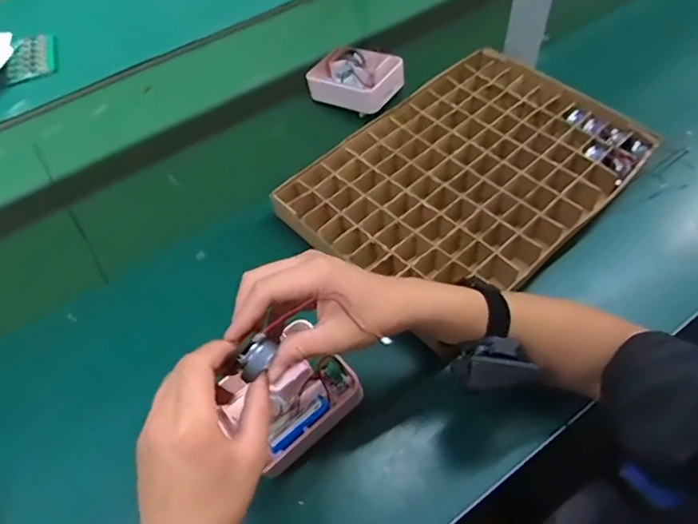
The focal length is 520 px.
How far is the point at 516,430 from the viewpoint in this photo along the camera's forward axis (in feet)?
1.694

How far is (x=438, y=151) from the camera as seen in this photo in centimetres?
66.8

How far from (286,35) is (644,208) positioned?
83.4 cm

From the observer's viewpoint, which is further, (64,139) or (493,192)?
(64,139)

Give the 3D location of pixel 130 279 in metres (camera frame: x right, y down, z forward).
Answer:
(-0.266, 0.022, 0.631)

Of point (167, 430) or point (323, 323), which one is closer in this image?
point (167, 430)

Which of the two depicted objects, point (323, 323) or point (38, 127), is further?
point (38, 127)

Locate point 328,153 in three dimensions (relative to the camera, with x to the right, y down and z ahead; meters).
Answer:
(-0.027, -0.143, 0.685)

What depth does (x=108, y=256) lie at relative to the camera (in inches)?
25.90

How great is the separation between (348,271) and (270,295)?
0.205 ft

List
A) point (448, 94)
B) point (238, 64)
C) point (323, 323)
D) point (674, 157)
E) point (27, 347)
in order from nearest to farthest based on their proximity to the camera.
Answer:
point (323, 323) < point (27, 347) < point (674, 157) < point (448, 94) < point (238, 64)

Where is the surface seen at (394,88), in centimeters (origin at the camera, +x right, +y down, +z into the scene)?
(6.8, -25.6, 76.4)

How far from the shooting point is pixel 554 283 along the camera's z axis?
0.632 meters

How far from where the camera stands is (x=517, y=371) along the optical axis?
0.420m

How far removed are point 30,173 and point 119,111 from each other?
15.8 cm

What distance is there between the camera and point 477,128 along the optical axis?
2.311 feet

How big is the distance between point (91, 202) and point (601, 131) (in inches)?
27.20

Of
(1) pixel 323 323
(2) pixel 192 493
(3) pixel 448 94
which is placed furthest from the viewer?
(3) pixel 448 94

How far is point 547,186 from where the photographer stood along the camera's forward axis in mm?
625

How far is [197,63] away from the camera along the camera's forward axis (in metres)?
1.126

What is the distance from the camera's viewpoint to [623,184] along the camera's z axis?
2.086 feet

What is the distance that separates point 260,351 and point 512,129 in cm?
49.5

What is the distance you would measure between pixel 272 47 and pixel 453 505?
1.016 meters
